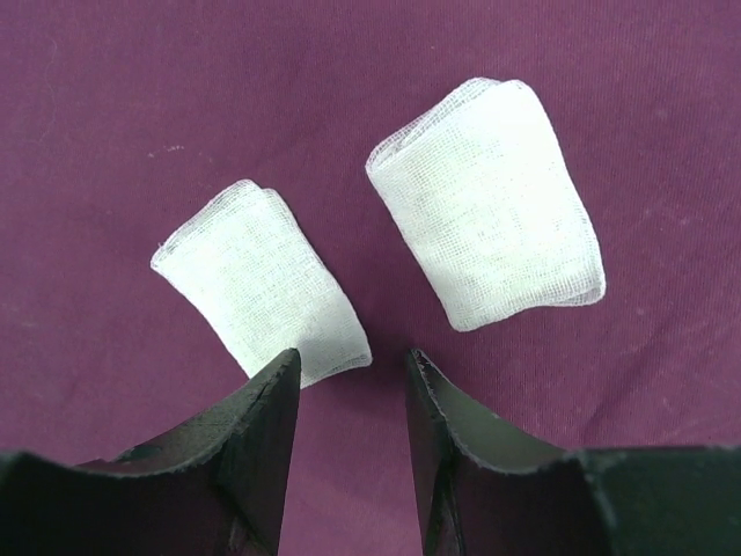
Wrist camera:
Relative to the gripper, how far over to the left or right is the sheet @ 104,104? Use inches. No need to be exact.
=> I'd say 3 inches left.
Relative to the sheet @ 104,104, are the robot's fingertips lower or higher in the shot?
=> The robot's fingertips are lower in the shot.
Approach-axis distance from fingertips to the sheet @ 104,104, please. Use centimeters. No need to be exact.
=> About 6 centimeters, forward only.
